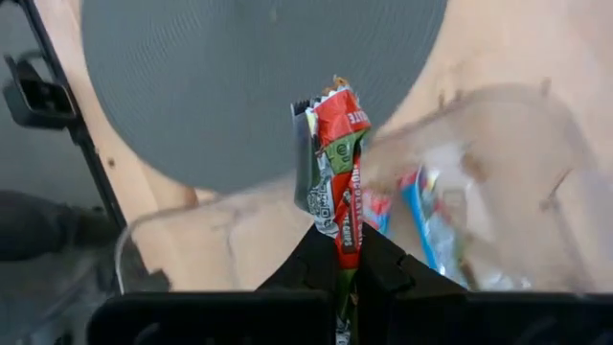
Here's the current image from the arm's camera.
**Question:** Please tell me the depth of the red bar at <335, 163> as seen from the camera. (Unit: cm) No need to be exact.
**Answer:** 8 centimeters

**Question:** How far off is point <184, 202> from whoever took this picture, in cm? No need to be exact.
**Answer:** 31 centimeters

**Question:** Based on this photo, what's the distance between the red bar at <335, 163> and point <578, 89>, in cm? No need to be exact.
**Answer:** 23 centimeters

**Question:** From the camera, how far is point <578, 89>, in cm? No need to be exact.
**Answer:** 21 centimeters

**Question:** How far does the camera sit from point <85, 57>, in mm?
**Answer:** 353 millimeters

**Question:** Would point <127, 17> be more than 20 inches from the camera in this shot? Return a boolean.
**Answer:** false

